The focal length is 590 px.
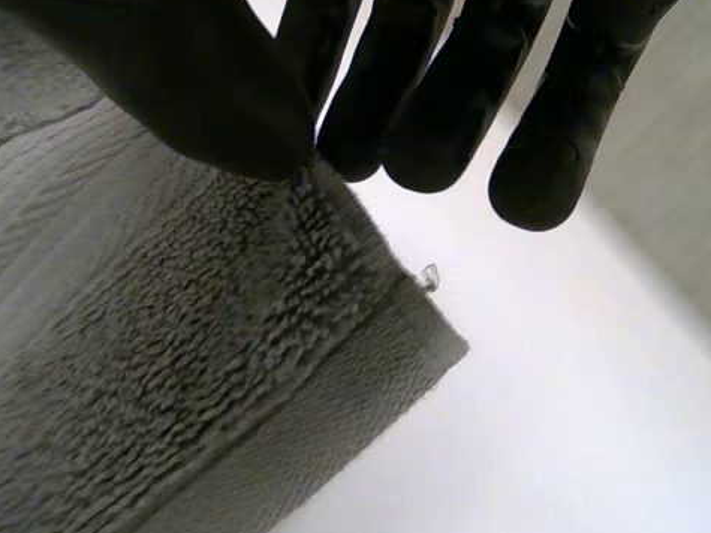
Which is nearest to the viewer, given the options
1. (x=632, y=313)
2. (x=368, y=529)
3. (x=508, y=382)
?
(x=368, y=529)

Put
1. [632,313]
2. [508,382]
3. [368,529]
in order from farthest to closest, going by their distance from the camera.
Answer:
[632,313], [508,382], [368,529]

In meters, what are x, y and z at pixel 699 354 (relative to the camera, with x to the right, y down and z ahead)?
(0.319, 0.081, 0.553)

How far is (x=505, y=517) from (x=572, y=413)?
0.355 ft

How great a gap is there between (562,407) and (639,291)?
227 mm

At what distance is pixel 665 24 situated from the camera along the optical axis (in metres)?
0.527

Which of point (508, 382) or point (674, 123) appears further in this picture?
point (674, 123)

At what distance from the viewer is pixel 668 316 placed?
1.846 ft

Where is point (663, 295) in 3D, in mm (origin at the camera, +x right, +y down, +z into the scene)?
(304, 28, 586)

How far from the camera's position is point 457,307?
1.328 ft

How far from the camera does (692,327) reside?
57.8 centimetres

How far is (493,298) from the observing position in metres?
0.434

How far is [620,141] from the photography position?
585 millimetres

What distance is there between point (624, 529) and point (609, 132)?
381 millimetres

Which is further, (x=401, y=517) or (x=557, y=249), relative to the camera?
(x=557, y=249)

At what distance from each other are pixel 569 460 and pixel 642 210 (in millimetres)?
327

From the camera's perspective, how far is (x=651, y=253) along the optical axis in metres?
0.600

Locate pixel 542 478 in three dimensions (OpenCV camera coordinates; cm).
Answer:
(10.8, 12.1, 34.8)

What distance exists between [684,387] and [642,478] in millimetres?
139

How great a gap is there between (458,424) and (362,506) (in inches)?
3.30

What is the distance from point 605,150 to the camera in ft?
1.955

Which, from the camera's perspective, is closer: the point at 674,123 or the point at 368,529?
the point at 368,529

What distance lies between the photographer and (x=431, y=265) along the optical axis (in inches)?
16.56
